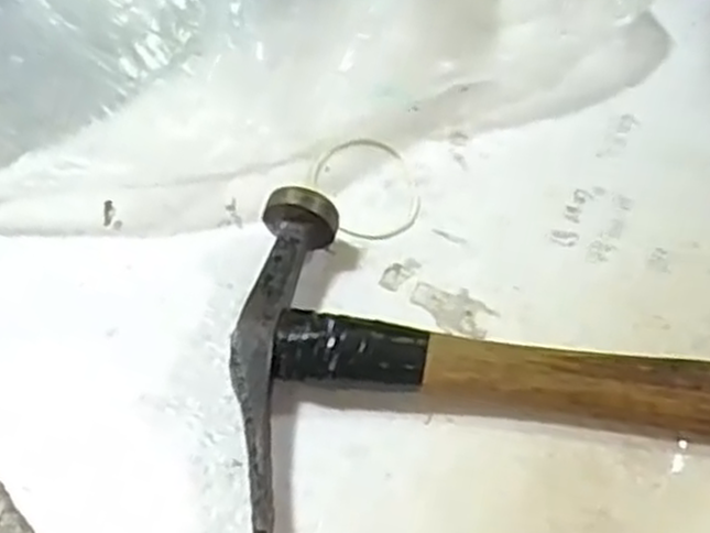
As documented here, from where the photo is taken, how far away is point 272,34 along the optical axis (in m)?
0.370

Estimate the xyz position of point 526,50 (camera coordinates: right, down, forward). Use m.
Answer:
(0.079, -0.099, 0.402)

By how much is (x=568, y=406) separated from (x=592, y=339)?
40 mm

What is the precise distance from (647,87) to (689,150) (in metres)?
0.039

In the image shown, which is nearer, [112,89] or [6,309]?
[6,309]

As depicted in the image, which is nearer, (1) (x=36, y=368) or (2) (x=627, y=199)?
(1) (x=36, y=368)

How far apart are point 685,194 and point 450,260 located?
10.5cm

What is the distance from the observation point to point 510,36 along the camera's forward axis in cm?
40.7

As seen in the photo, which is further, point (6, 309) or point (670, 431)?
point (6, 309)

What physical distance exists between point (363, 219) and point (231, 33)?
100mm

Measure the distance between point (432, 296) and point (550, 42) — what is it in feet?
0.499

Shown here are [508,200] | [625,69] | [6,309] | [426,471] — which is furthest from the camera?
[625,69]

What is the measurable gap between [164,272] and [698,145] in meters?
0.231

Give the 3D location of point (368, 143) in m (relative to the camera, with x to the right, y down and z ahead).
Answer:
(0.006, -0.052, 0.373)

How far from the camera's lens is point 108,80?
0.376 metres

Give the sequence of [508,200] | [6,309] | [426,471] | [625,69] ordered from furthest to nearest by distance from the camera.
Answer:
[625,69] → [508,200] → [6,309] → [426,471]

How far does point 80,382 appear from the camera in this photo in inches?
12.10

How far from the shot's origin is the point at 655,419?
11.36 inches

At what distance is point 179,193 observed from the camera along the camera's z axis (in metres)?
0.354

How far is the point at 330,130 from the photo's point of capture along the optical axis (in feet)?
1.215

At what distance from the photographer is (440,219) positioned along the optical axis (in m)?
0.351

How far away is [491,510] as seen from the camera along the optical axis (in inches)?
11.15

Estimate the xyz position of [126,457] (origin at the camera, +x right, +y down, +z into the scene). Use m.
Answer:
(-0.077, 0.064, 0.293)
